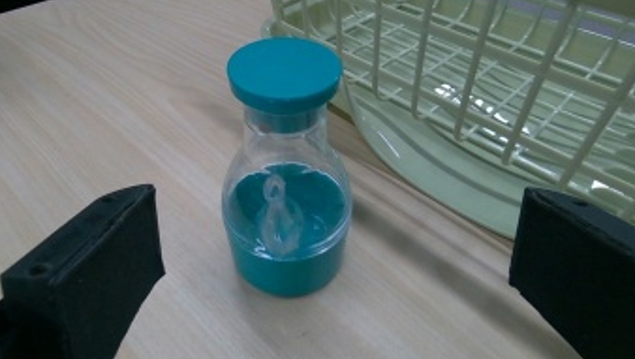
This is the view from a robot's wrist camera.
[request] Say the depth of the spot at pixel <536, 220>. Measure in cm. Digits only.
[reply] 9.0
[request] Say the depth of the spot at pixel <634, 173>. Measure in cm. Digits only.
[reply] 24.8
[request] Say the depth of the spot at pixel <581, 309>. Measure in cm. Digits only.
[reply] 8.2
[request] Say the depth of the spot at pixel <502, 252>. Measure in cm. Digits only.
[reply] 24.1
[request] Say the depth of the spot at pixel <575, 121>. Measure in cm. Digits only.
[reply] 28.5
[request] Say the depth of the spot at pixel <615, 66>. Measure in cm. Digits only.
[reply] 32.6
